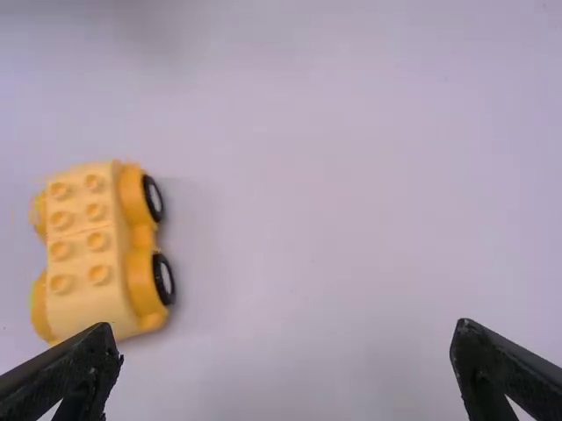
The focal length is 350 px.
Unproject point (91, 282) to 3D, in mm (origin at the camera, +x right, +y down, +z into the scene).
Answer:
(-82, 29, 148)

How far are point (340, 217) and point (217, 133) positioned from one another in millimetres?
100

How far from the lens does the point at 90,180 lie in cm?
17.0

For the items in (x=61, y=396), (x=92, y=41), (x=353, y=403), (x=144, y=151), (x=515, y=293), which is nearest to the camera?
(x=61, y=396)

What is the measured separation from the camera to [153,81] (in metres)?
0.252

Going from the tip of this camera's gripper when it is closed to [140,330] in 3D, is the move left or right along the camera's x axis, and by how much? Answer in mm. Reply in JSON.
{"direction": "left", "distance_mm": 67}

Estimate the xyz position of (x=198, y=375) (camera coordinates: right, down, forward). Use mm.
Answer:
(-42, 80, 170)

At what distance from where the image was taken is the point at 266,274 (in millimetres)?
191

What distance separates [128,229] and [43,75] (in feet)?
0.560

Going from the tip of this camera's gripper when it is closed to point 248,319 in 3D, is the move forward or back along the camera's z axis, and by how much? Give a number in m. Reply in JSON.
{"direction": "forward", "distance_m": 0.086}

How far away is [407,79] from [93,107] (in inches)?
8.96

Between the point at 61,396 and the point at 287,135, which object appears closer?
the point at 61,396

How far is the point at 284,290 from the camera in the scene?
0.616ft

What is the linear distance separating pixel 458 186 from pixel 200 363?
0.601ft

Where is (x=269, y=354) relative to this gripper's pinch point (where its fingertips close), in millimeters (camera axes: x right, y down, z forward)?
(-7, 36, 79)

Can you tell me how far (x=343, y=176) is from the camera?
0.218 meters

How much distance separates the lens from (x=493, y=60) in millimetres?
263

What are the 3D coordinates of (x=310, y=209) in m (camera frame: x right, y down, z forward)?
(0.017, -0.003, 0.208)

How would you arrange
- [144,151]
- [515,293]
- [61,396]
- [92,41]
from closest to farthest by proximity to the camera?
[61,396] < [515,293] < [144,151] < [92,41]

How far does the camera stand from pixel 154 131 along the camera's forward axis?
0.233m

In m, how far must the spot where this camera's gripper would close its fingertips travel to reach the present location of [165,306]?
0.092

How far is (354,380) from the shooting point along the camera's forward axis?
169 millimetres

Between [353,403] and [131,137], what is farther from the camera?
[131,137]

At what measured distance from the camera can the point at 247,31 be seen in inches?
10.81

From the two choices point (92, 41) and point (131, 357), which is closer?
point (131, 357)

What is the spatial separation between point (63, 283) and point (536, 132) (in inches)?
11.69

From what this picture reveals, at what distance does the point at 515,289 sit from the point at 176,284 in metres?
0.187
